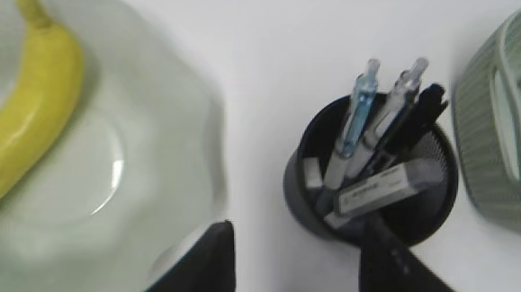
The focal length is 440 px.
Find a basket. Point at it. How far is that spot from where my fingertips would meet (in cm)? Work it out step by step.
Where the fingertips would meet: pixel (296, 251), depth ≈ 12.0 cm
Basket: pixel (516, 146), depth ≈ 24.2 cm
Forward = object depth − fingertip depth = 24.2 − 12.0 = 12.2 cm
Right of the fingertips ≈ 12.2 cm
Down from the fingertips ≈ -2.5 cm
Total distance = √(forward² + right² + down²) = √(12.2² + 12.2² + (-2.5)²) = 17.4 cm
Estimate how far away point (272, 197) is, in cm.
31.6
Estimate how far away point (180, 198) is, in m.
0.272
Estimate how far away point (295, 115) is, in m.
0.329
